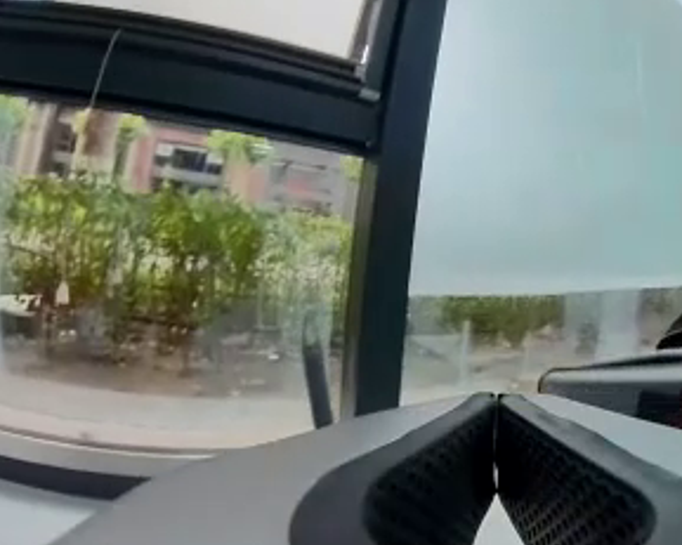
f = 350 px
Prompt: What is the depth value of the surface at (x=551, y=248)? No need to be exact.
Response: around 0.75 m

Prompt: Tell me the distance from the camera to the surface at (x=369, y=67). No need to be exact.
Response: around 0.55 m

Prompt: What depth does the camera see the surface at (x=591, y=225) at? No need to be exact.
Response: around 0.77 m

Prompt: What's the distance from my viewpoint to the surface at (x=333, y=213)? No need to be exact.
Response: around 0.66 m

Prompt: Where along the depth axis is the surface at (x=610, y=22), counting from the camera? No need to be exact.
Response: around 0.71 m

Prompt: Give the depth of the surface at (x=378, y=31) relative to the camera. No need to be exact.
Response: around 0.55 m

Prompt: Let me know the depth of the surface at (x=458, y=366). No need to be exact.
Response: around 0.74 m

